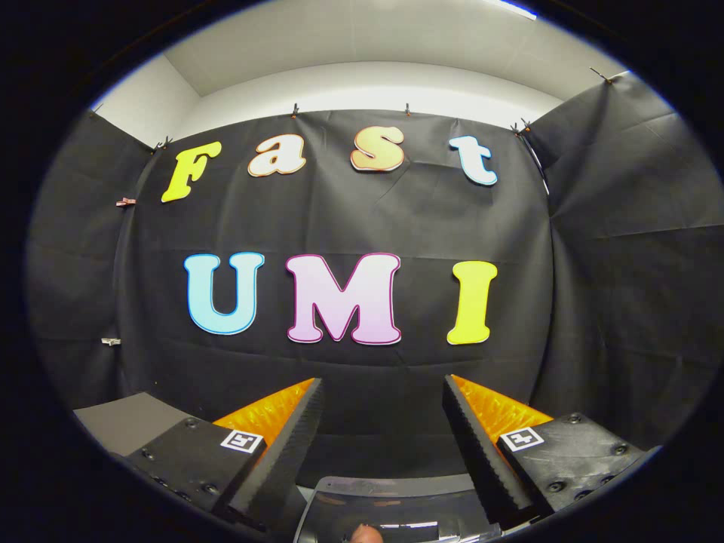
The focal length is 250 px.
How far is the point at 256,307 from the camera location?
67.7cm

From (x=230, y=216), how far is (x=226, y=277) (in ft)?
0.724

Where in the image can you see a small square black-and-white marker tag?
(242, 440)

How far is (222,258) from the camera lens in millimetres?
687

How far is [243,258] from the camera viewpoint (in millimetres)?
687

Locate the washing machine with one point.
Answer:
[388, 509]

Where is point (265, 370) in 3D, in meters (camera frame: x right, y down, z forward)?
(-0.305, 0.342, 0.662)

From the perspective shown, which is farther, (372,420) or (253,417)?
(372,420)

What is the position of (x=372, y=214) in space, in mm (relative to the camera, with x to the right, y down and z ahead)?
(30, -191, 704)

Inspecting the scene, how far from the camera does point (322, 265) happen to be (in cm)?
68.8

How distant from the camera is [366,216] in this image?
70.1cm

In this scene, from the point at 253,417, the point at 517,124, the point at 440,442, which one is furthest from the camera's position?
the point at 517,124

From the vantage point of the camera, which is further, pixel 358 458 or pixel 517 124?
pixel 517 124

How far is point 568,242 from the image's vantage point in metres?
0.632

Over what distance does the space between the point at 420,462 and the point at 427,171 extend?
116.9 cm

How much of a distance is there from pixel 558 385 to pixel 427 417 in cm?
48.7

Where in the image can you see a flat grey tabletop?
[124,422]

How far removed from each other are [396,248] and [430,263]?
109mm

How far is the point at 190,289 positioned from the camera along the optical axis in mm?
669

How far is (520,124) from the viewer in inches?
29.27
